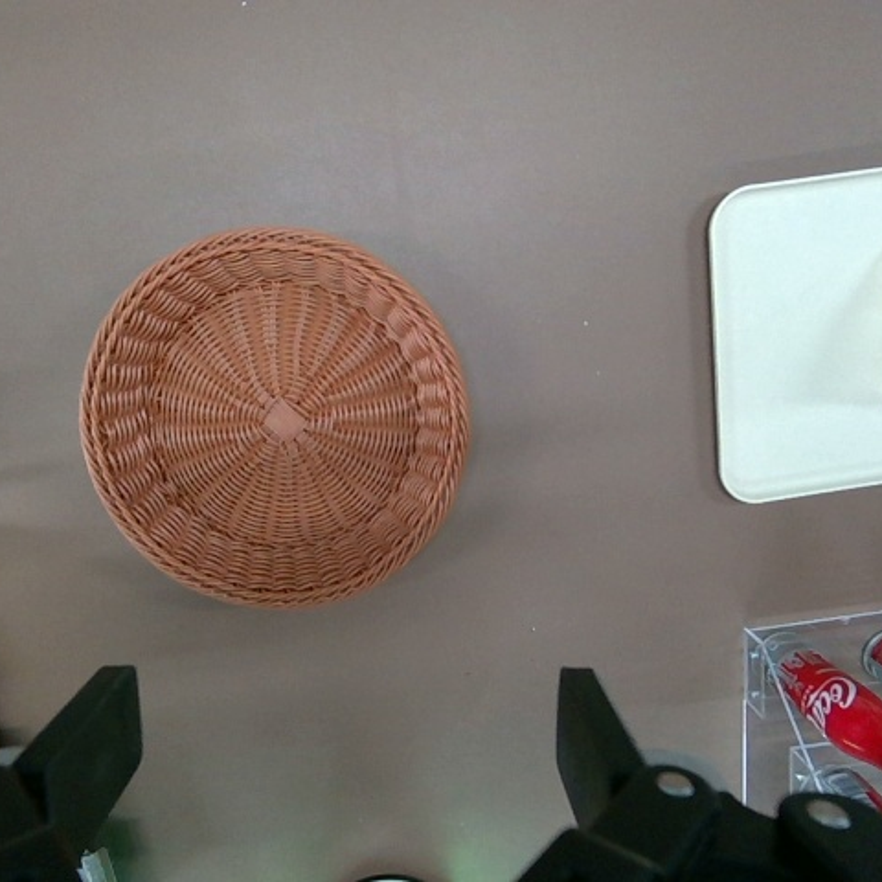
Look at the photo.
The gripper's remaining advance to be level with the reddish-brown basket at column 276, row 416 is 42.5cm.
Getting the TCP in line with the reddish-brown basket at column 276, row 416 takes 9.2cm left and 1.0cm up.
